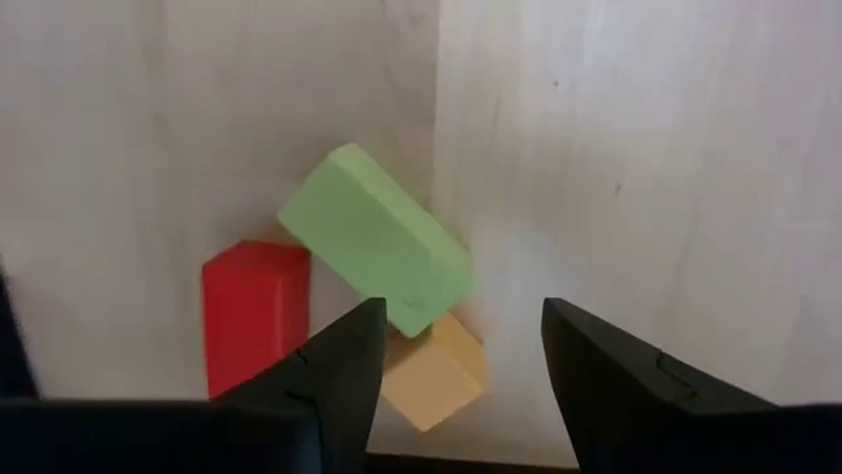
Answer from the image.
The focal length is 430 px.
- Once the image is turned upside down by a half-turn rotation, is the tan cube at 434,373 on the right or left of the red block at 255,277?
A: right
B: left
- B
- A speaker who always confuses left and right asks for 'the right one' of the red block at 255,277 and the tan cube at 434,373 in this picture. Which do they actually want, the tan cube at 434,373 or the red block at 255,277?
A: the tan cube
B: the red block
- B
